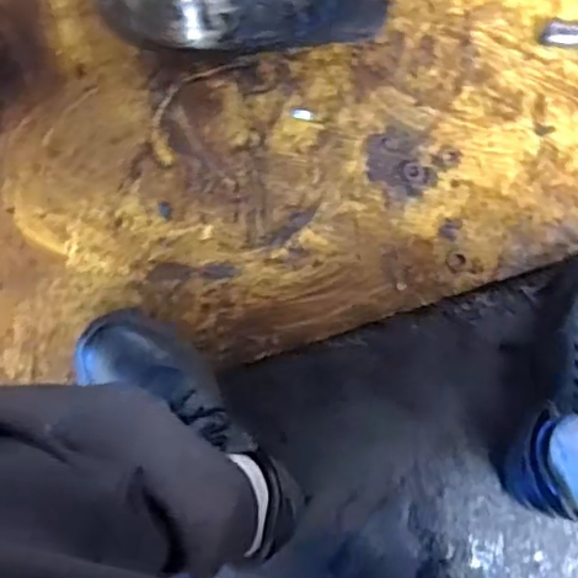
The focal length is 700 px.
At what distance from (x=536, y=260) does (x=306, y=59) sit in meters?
0.33

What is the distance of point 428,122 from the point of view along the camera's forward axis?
726 mm

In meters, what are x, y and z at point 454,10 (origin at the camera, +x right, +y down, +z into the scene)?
(0.178, -0.300, 0.727)

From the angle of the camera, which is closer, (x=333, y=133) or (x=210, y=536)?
(x=210, y=536)

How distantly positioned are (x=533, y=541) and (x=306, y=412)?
0.905ft

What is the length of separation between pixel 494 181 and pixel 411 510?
356mm

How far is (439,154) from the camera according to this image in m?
0.72

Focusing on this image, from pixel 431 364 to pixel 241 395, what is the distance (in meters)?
0.20

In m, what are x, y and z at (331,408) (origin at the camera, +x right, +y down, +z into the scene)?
(0.045, 0.123, 0.728)

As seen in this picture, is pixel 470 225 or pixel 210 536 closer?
pixel 210 536

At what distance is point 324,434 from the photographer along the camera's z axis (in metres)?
0.73

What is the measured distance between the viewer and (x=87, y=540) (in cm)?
35.9

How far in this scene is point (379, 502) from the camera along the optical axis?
0.73m

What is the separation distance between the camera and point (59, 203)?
2.378ft

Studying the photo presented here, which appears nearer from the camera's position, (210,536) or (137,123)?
(210,536)

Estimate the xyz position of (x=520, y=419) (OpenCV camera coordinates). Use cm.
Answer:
(24.5, 13.8, 72.4)

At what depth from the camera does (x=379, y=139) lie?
0.73 metres

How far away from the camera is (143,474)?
0.44 meters

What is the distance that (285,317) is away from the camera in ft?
2.38

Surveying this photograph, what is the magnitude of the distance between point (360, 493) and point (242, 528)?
7.24 inches

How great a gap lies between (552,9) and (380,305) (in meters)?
0.37
